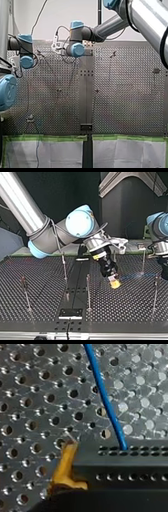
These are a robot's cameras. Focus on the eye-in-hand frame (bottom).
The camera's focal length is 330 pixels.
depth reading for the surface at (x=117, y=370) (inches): 11.4
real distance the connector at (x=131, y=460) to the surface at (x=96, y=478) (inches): 0.5
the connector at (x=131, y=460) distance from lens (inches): 4.4
